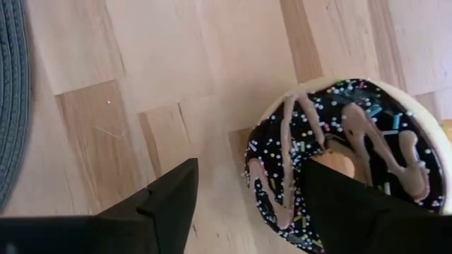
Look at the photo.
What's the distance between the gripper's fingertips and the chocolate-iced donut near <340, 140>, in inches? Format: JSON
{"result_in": 1.6}
